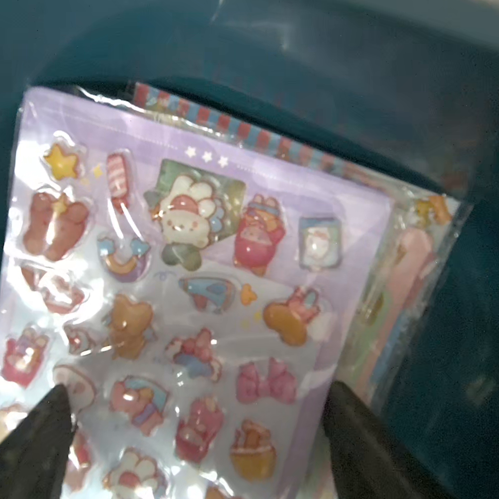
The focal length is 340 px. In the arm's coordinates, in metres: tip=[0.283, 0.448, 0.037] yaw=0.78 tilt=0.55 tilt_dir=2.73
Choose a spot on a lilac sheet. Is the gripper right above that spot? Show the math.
Lilac sheet: pixel (181, 280)
Spot straight below the gripper: (204, 404)
Offset right in the image ~ -0.005 m
Offset up in the image ~ 0.033 m
Image right, in the arm's axes = (cos(yaw), sin(yaw)) = (cos(0.78), sin(0.78)) = (0.711, 0.703)
Image up, in the arm's axes = (-sin(yaw), cos(yaw)) = (-0.703, 0.711)
Move = offset right * image right + offset up * image up = -0.005 * (0.711, 0.703) + 0.033 * (-0.703, 0.711) = (-0.027, 0.020) m
New position = tip + move = (0.283, 0.448) + (-0.027, 0.020) = (0.256, 0.468) m
Distance to move = sqrt((-0.027)**2 + 0.020**2) = 0.034 m
Lined up (within 0.02 m)? 0.034 >= 0.02, so no
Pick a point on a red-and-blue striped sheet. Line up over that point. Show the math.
Red-and-blue striped sheet: pixel (207, 120)
Spot straight below the gripper: (204, 404)
Offset right in the image ~ 0.002 m
Offset up in the image ~ 0.073 m
Image right, in the arm's axes = (cos(yaw), sin(yaw)) = (cos(0.78), sin(0.78)) = (0.711, 0.703)
Image up, in the arm's axes = (-sin(yaw), cos(yaw)) = (-0.703, 0.711)
Move = offset right * image right + offset up * image up = 0.002 * (0.711, 0.703) + 0.073 * (-0.703, 0.711) = (-0.050, 0.053) m
New position = tip + move = (0.283, 0.448) + (-0.050, 0.053) = (0.233, 0.501) m
Distance to move = sqrt((-0.050)**2 + 0.053**2) = 0.073 m
Lined up to begin with (within 0.02 m)? 0.073 >= 0.02, so no
